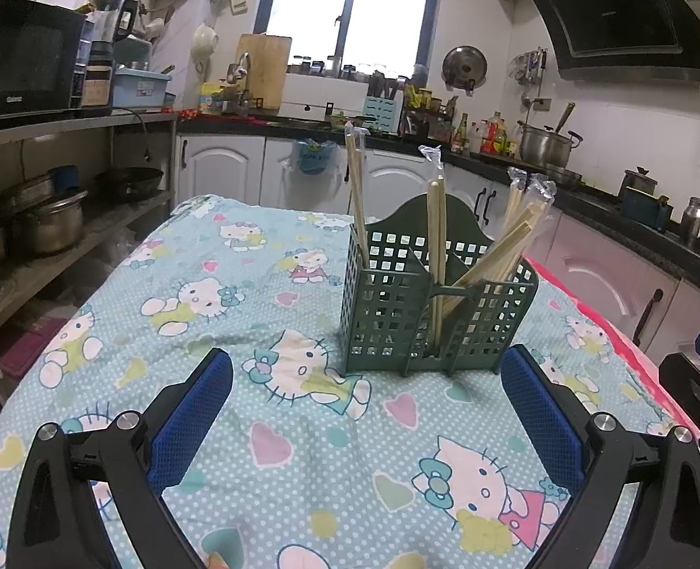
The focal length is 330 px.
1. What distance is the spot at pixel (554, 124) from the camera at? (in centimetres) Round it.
Depth: 131 cm.
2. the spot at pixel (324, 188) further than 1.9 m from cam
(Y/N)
N
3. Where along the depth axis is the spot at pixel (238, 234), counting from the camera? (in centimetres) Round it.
I'd say 56 cm.
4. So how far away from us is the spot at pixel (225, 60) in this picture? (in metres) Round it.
That's 1.51 m.
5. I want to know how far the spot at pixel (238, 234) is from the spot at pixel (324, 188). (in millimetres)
Just about 925 mm.
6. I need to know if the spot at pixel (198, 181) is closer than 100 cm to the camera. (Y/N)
N
